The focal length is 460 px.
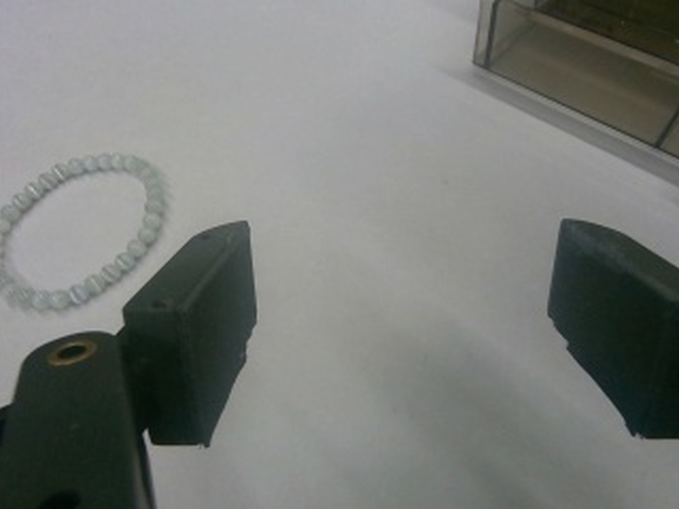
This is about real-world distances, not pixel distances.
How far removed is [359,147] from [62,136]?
4.84 inches

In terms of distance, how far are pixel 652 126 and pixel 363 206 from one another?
103 mm

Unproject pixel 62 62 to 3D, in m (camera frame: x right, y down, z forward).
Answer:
(-0.130, -0.090, 0.224)

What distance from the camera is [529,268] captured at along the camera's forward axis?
5.49 inches

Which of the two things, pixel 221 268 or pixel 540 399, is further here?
pixel 540 399

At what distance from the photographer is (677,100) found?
0.455 ft

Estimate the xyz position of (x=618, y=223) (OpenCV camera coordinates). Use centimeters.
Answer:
(9.1, -1.0, 14.4)

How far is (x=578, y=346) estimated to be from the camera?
8.6 centimetres

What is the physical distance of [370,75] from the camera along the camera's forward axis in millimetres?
196

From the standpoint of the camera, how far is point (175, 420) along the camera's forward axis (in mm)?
71

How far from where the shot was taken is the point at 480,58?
182 mm

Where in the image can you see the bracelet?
[68, 230]

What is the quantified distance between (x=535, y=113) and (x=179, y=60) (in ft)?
0.521

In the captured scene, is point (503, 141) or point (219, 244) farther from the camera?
point (503, 141)

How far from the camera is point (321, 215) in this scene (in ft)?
0.522

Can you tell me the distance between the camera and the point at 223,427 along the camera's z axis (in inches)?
4.93

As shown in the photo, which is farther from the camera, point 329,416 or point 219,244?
point 329,416
